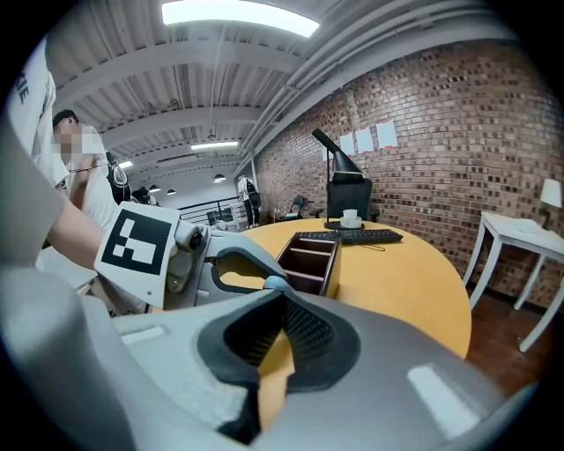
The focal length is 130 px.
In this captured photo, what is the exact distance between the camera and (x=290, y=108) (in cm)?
222.5

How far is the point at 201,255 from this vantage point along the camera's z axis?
135mm

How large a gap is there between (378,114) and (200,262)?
1945mm

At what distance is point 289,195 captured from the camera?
3.15 meters

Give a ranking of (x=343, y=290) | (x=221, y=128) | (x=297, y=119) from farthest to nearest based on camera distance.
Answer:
(x=221, y=128) → (x=297, y=119) → (x=343, y=290)

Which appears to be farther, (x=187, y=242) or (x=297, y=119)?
(x=297, y=119)

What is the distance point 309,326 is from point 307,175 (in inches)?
101.18

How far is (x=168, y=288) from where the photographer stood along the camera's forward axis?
0.316ft

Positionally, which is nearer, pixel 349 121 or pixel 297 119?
pixel 349 121

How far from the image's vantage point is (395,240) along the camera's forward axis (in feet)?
1.36

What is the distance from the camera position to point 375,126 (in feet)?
3.70

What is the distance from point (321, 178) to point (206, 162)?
14.181 ft

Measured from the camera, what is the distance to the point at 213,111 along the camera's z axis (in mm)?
2018

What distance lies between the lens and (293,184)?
2.91 meters

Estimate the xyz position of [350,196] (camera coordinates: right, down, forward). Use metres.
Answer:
(0.740, -0.311, 1.380)

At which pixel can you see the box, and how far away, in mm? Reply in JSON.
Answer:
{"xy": [312, 255], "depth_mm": 242}

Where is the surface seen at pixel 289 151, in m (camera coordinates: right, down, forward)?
(0.117, -1.618, 2.698)

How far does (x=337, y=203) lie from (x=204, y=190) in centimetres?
476.7
